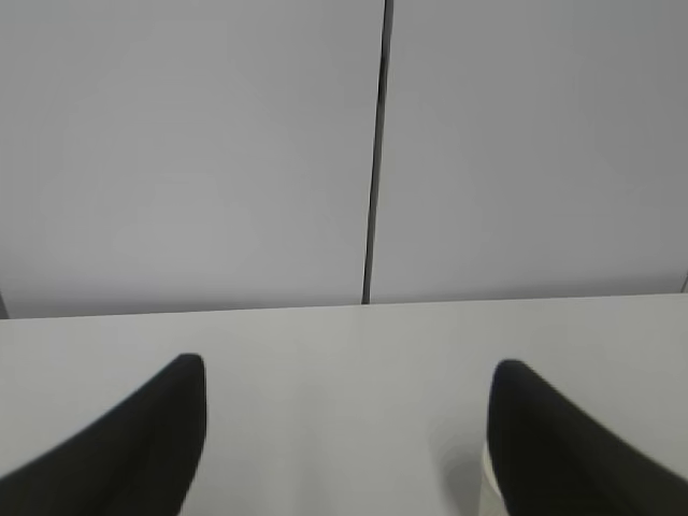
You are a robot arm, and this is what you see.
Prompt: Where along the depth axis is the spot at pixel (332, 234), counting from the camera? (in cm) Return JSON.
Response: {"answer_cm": 55.0}

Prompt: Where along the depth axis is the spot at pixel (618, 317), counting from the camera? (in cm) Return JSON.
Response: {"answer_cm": 58.3}

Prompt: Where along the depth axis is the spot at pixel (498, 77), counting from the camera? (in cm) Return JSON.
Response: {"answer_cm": 48.3}

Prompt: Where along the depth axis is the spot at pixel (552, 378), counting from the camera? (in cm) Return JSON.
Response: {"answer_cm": 50.6}

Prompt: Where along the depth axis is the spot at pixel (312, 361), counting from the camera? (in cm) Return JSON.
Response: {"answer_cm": 51.7}

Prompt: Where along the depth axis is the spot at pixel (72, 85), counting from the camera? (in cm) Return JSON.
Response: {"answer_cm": 45.6}

